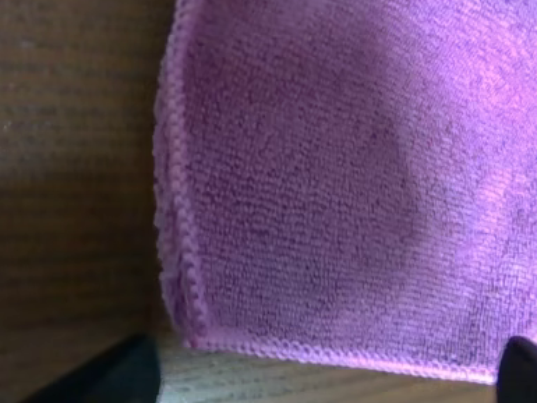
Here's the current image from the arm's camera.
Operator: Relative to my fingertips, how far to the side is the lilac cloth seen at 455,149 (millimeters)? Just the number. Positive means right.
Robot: +39
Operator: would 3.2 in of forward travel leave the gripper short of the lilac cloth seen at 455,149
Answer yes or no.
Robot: no
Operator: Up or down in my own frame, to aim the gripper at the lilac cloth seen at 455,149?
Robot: up
